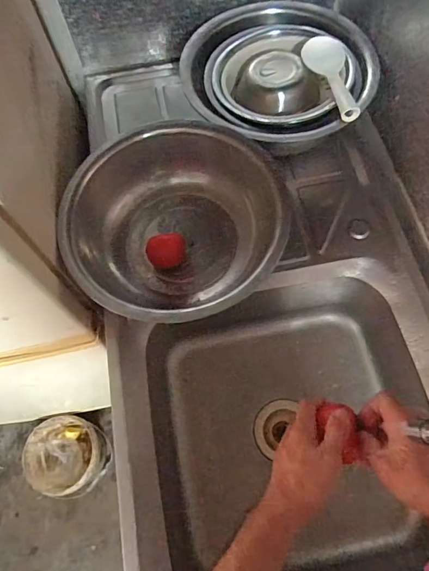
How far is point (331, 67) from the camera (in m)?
0.663
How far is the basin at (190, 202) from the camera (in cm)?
64.3
